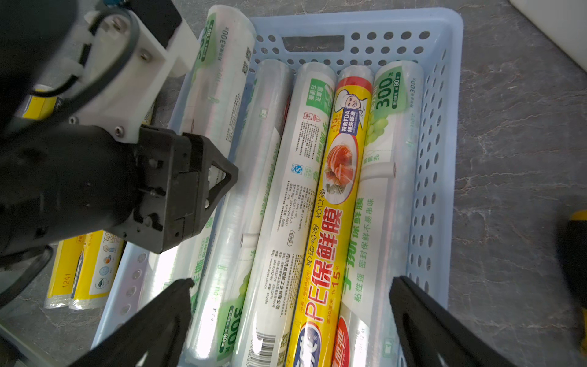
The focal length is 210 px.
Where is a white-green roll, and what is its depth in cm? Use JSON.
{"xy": [211, 339], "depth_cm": 19.1}
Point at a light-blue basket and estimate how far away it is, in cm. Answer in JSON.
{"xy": [380, 37], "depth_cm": 19.8}
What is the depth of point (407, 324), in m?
0.085
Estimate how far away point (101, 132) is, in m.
0.115
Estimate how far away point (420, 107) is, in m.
0.198
